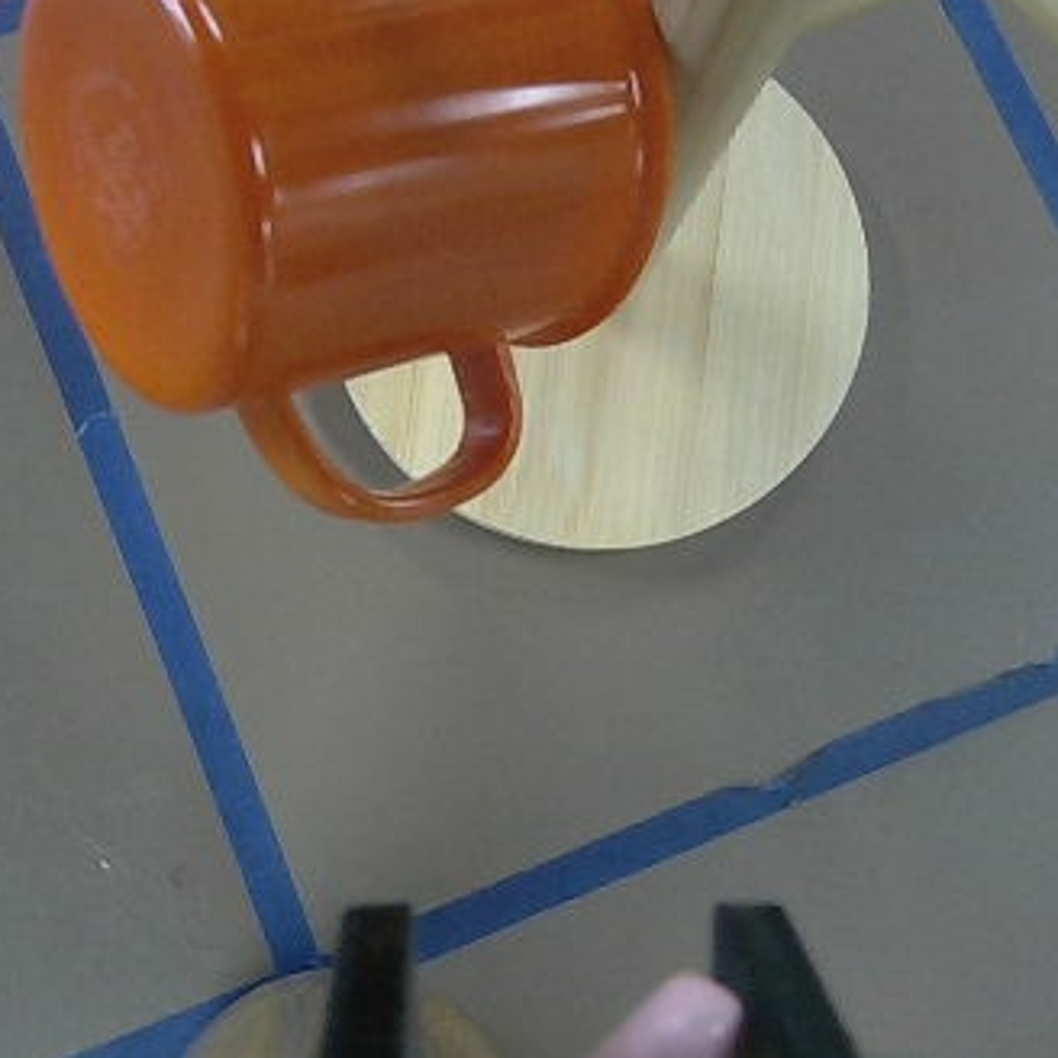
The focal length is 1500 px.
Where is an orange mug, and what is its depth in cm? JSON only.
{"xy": [349, 133], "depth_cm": 18.7}
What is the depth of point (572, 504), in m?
0.342
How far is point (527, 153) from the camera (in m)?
0.201
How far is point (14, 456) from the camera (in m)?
0.350
